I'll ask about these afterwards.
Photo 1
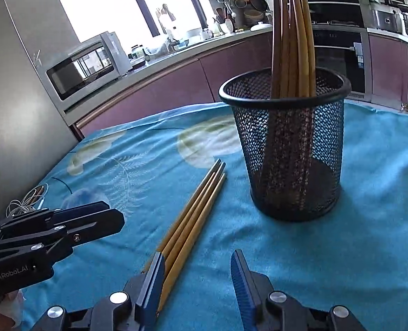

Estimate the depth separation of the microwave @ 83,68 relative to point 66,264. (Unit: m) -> Roughly 0.589 m.
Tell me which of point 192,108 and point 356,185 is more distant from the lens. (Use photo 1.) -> Point 192,108.
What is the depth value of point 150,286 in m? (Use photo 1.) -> Roughly 0.081 m.
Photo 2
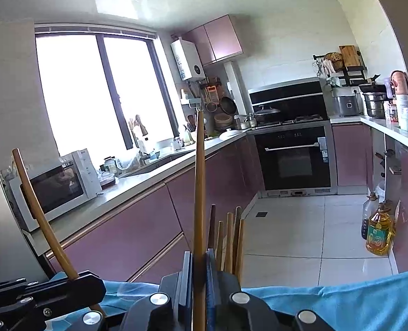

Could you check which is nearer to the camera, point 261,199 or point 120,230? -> Point 120,230.
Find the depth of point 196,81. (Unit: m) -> Roughly 2.556 m.
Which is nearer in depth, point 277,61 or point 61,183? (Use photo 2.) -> Point 61,183.
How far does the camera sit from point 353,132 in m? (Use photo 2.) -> Roughly 1.694 m.
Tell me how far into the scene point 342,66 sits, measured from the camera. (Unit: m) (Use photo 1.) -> Roughly 1.643 m.
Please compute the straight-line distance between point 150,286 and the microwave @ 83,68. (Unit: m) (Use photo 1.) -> Roughly 0.988 m.
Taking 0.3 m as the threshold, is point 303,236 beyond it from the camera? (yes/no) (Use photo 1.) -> No.
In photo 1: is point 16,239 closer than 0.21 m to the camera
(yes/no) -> Yes.
